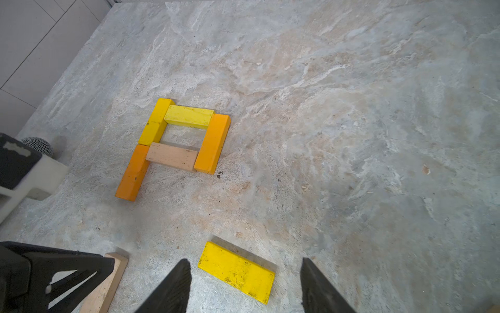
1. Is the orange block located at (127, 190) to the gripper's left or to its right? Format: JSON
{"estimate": "left"}
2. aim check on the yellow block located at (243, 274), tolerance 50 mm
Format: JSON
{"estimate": false}
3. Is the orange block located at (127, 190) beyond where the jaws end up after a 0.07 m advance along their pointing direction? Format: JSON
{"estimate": true}
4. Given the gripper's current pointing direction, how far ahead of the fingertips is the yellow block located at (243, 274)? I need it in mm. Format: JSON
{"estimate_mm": 69}
